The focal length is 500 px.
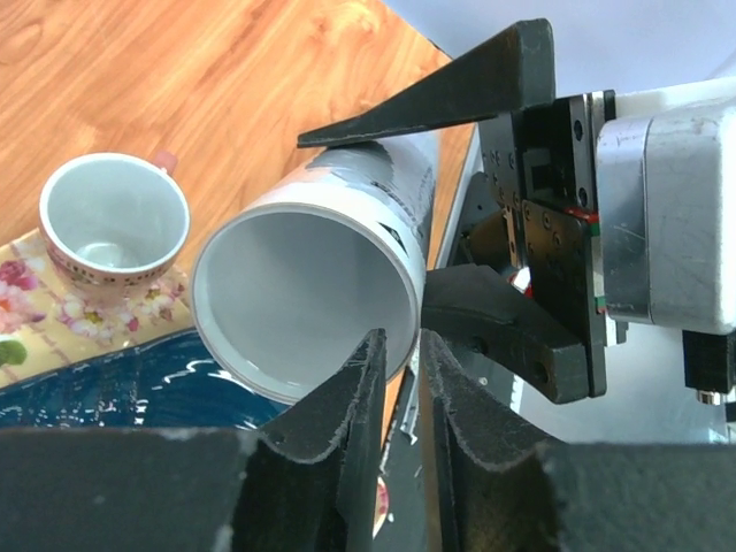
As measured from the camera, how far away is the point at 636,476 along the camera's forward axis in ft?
0.10

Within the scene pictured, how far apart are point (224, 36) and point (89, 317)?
10.92 inches

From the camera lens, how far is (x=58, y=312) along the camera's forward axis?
1.034ft

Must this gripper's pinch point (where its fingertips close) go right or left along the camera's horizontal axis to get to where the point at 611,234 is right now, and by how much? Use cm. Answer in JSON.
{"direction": "right", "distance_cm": 3.8}

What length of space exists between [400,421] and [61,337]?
0.810 feet

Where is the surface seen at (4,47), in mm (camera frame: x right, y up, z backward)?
(-247, 155, -357)

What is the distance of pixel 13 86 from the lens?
351 millimetres

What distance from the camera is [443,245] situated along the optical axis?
1.635 feet

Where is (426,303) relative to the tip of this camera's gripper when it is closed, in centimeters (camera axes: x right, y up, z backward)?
(1.4, 0.8, -5.2)

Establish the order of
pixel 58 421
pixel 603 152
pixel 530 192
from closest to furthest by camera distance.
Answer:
1. pixel 603 152
2. pixel 530 192
3. pixel 58 421

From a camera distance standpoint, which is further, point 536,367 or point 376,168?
point 376,168

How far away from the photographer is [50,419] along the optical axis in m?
0.27

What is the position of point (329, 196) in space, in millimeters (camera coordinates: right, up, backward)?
(-11, 22, -142)

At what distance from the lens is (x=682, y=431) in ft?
1.95

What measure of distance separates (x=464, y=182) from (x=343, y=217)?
438 millimetres

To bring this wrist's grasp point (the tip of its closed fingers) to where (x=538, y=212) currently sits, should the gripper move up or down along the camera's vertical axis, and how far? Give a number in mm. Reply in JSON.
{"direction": "up", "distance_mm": 41}

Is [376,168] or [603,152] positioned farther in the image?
[376,168]

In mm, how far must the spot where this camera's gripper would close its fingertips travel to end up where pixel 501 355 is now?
51

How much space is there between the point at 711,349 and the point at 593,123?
0.07 m

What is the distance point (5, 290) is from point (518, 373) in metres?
0.30

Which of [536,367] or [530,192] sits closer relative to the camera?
[536,367]

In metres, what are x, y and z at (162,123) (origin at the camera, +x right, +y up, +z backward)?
(-0.157, 0.117, -0.395)

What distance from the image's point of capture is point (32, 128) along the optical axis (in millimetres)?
348

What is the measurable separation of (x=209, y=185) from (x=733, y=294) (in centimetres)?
37.3

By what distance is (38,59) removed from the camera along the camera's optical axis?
365 mm

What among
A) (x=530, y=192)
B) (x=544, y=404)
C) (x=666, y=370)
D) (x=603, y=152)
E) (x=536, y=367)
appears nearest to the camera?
(x=603, y=152)

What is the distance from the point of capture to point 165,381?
30.7 centimetres
